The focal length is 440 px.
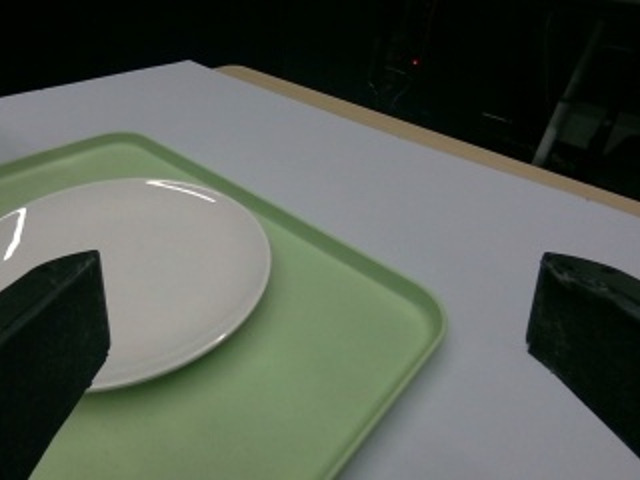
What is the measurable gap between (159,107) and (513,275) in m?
0.439

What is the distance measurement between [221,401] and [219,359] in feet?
0.087

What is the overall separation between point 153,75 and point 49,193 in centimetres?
33.8

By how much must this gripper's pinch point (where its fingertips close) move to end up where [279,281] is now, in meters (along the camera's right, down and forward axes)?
(-0.027, 0.021, 0.182)

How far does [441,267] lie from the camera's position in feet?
1.092

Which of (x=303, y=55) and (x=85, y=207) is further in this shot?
(x=303, y=55)

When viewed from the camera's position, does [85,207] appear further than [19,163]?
No

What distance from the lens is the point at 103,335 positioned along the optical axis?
0.082 metres

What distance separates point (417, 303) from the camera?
290mm

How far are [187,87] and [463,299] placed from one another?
47.5 cm

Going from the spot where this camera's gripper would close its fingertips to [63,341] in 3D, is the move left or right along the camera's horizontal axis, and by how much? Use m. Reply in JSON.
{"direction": "left", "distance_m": 0.041}

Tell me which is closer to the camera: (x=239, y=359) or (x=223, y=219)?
(x=239, y=359)

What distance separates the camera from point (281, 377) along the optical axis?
23.5 cm

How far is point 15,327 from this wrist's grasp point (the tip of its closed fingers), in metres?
0.069

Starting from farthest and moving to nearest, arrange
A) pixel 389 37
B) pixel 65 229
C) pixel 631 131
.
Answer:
pixel 389 37, pixel 631 131, pixel 65 229

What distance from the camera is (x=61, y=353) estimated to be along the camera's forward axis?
6.8 centimetres

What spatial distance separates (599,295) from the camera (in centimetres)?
7.7

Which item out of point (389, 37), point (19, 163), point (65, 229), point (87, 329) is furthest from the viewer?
point (389, 37)

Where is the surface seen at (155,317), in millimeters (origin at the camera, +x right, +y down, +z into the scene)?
(-101, 47, 256)

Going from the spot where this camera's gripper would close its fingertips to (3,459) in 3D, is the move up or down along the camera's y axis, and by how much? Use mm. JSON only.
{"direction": "down", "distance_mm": 23}

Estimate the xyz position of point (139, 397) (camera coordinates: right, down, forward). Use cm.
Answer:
(-9.3, 8.0, 21.4)

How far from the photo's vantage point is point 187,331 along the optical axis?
0.251m

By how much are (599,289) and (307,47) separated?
174.1cm

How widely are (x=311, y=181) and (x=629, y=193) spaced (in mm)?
870

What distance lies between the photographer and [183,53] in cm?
143.1

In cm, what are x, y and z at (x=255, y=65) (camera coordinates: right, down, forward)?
(-24.8, -66.2, 162.4)

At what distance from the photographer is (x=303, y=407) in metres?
0.222
